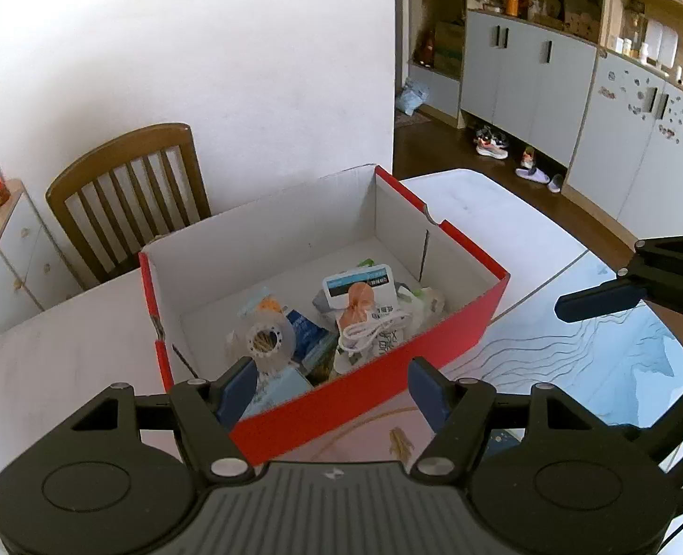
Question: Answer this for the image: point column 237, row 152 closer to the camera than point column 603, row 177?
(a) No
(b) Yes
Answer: (b)

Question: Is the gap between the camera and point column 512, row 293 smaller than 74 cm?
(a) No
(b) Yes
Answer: (b)

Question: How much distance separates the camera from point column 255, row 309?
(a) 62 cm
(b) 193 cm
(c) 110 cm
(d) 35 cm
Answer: (d)

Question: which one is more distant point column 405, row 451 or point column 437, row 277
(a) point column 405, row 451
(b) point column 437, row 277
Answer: (b)

